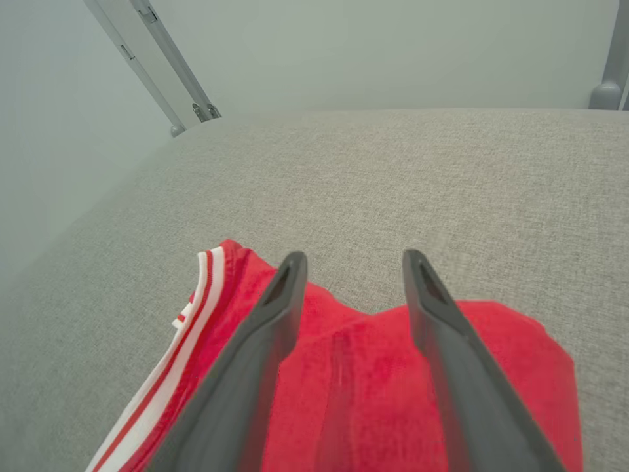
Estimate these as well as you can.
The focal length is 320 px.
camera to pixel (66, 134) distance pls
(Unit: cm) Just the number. 72.8
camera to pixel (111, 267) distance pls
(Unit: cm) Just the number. 33.1
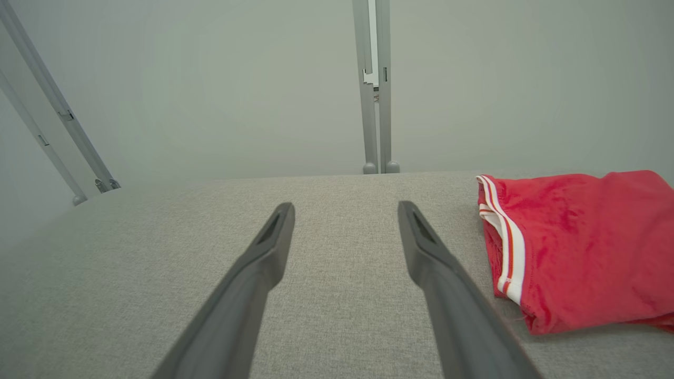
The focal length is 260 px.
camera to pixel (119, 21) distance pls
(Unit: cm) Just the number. 65.6
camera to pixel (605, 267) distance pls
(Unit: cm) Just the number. 19.4
